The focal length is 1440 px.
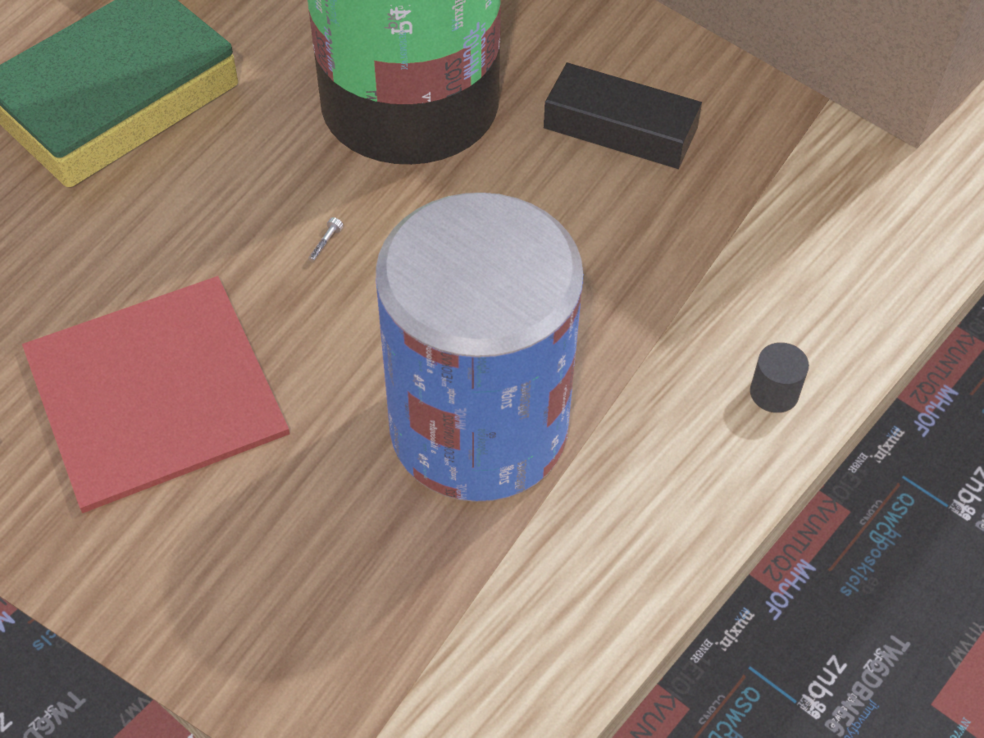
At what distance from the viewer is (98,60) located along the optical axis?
0.687m

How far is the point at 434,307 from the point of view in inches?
19.71

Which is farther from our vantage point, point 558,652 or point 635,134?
point 635,134

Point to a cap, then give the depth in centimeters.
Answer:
[779,377], 59.3 centimeters

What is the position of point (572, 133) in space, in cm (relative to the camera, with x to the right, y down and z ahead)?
(3.9, -11.3, 69.4)

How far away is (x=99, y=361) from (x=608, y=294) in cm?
22.3

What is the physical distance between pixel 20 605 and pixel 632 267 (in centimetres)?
29.7

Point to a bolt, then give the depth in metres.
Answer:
(332, 228), 0.657 metres

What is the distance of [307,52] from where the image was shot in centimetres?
72.9

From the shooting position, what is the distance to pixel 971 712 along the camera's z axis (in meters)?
1.241

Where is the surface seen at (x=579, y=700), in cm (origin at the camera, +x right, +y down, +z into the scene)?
(3.2, 12.3, 53.7)

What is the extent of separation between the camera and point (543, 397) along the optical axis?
1.742ft

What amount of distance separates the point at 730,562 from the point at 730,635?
2.418 feet

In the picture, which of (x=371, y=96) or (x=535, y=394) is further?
(x=371, y=96)

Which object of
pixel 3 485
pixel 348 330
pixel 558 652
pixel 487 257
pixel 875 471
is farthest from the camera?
pixel 875 471

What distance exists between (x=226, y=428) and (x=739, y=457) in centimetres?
21.2

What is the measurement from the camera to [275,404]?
603mm

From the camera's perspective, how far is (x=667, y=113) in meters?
0.680

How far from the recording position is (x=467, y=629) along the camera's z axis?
552 mm
